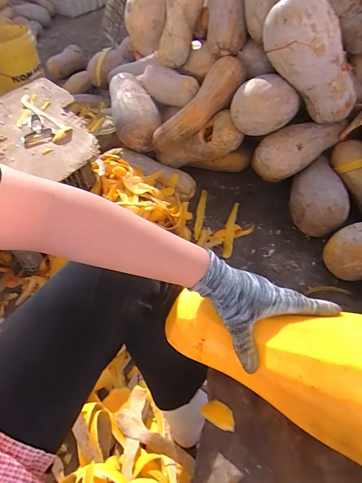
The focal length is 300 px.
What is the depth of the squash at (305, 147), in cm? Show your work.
Edges: (254, 169), (347, 120)
Actual size: about 33.3 cm
Size in the image = sqrt((347 - 254)^2 + (169 - 120)^2) = 105 px
Distance from the camera = focal length * actual size / size in the image = 300 * 33.3 / 105 = 95.1 cm
